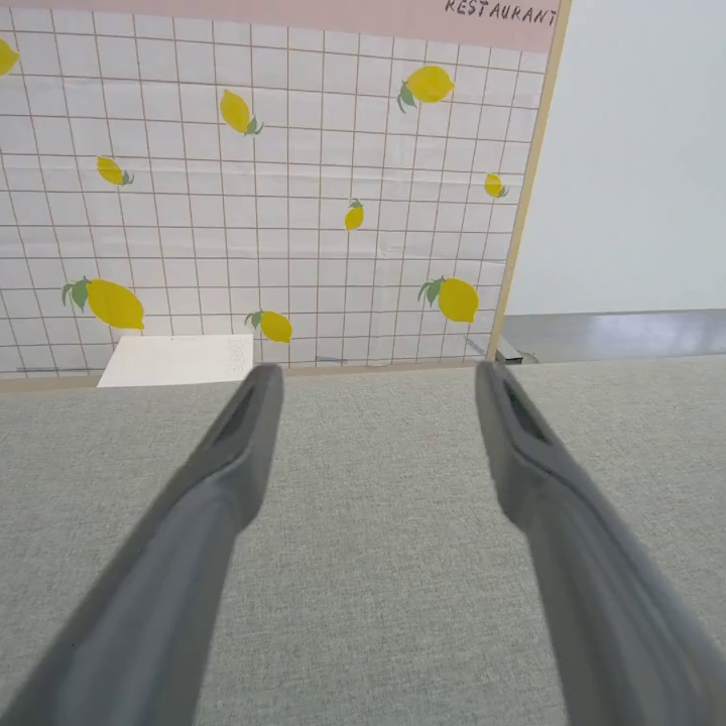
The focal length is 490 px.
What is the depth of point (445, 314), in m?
0.92
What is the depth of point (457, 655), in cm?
18.7
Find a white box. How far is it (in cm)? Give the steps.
Pixel: (173, 361)
Endpoints: (109, 361), (253, 358)
Apparent size = sqrt((253 - 109)**2 + (361 - 358)**2) = 144 px
Physical size ~ 22.2 cm
Distance from the camera = focal length * physical size / apparent size = 490 * 22.2 / 144 = 75.5 cm
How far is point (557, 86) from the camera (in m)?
0.90
